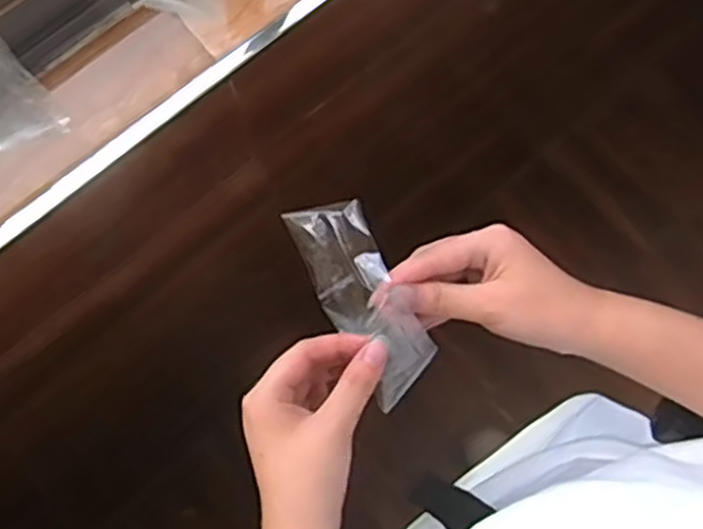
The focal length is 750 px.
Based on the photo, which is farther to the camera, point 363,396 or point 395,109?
point 395,109

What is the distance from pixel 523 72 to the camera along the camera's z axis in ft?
5.023

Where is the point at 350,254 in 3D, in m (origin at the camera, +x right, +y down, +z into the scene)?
(0.000, -0.006, 0.429)

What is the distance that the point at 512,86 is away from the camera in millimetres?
1536

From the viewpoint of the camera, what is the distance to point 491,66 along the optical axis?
4.954ft

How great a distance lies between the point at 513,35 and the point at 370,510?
0.960 metres

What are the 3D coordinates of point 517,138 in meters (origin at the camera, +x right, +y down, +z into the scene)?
(0.344, -0.260, 1.553)

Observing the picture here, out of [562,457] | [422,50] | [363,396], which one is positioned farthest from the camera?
[422,50]

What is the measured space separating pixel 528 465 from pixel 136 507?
106.9 cm

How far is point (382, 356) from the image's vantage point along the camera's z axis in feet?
1.372

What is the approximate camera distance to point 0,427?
1282 mm

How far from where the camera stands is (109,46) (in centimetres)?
53.6

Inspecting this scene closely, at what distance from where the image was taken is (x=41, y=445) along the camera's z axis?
1329 millimetres

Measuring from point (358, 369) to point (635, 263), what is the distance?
4.177 feet

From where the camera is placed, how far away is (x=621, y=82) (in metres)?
1.612

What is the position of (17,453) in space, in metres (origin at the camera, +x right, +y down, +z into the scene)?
(-0.576, 0.326, 1.295)

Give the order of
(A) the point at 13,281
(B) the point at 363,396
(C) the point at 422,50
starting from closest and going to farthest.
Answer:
(B) the point at 363,396
(A) the point at 13,281
(C) the point at 422,50

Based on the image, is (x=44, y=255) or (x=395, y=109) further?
(x=395, y=109)

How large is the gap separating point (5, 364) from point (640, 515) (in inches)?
44.86

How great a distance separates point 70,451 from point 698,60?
151.2cm

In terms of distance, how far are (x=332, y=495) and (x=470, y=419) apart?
1.117m

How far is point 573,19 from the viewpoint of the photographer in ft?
5.045

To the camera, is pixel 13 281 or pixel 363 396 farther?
pixel 13 281
